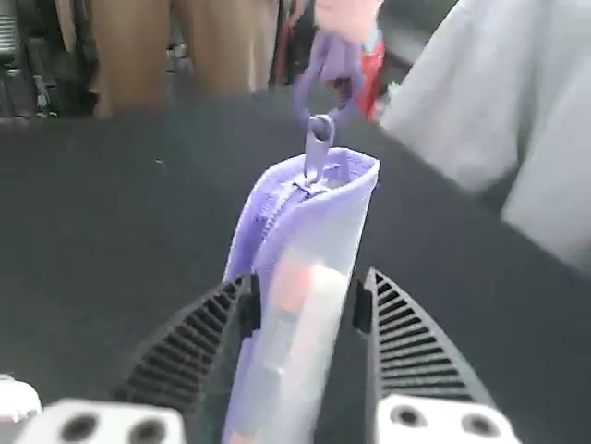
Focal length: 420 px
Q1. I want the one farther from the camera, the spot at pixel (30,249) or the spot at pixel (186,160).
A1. the spot at pixel (186,160)

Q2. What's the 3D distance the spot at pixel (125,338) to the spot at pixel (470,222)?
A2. 40.1 centimetres

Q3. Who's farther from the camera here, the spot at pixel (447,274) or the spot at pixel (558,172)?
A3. the spot at pixel (558,172)

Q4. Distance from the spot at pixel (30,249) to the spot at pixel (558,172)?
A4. 66.7 centimetres

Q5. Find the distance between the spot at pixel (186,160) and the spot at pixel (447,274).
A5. 35.2 centimetres

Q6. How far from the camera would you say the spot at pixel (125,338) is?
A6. 35.5 centimetres

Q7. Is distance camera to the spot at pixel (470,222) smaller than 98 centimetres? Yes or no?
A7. yes

